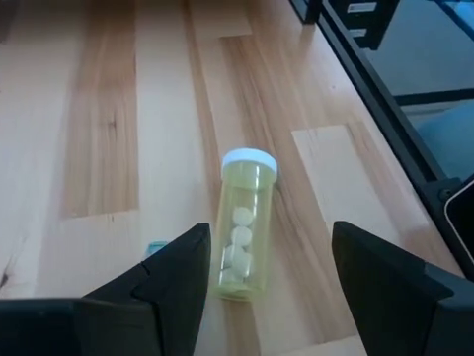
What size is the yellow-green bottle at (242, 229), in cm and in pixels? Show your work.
Actual span ≈ 6.5 cm
Edges: (236, 299), (251, 148)
Span in the image = √((251 − 236)² + (299 − 148)²) = 152 px
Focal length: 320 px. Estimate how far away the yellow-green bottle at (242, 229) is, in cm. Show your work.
Distance from the camera = focal length × actual span ÷ span in the image = 320 × 6.5 ÷ 152 = 13.7 cm
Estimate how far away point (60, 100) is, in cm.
19.5
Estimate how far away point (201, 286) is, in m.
0.090
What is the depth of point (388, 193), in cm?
16.6
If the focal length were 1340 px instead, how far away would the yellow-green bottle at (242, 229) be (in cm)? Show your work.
Distance from the camera = focal length × actual span ÷ span in the image = 1340 × 6.5 ÷ 152 = 57.3 cm
